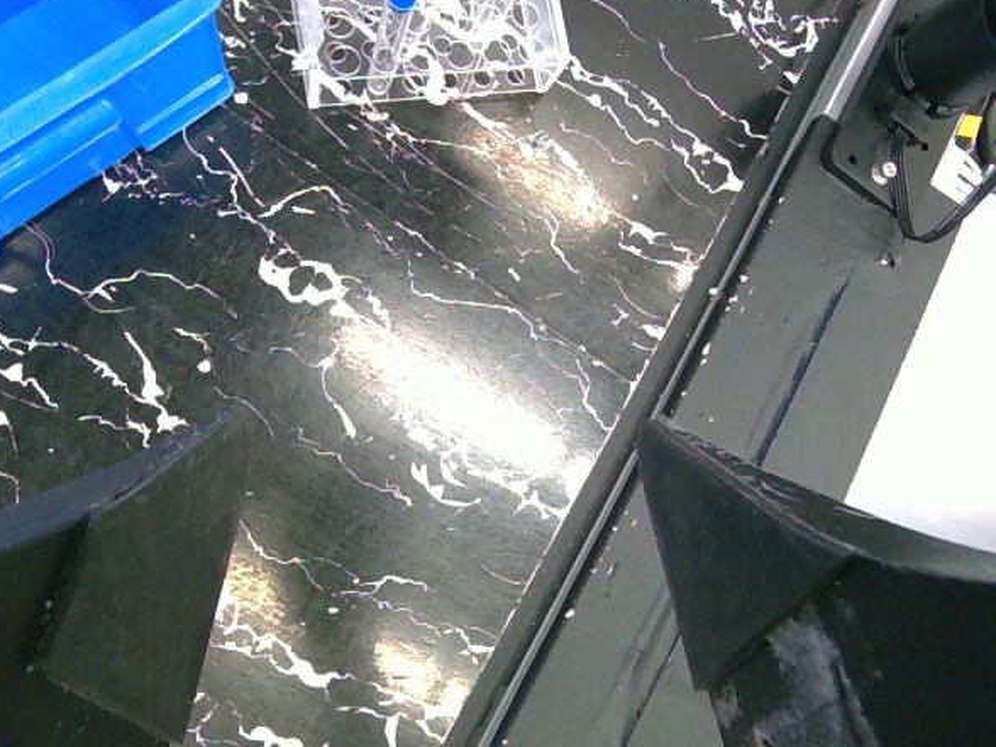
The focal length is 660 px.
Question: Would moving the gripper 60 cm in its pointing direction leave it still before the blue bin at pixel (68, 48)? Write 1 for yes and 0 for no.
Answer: 0

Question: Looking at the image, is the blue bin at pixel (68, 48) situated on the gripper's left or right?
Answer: Pretty sure it's left.

